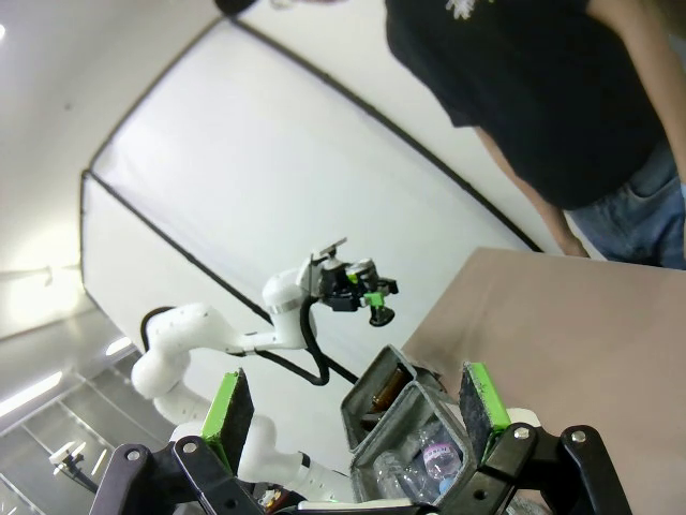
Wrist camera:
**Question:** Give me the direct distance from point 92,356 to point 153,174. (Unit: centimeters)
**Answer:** Roughly 284.2 cm.

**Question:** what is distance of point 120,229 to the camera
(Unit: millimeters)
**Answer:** Roughly 1475 mm.

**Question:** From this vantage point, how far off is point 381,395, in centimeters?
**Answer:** Roughly 94.5 cm.

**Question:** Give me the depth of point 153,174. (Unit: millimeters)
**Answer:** Roughly 1422 mm.

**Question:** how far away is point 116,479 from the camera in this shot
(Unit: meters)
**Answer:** Roughly 0.077 m.

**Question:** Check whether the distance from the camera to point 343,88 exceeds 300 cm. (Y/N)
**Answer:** N.

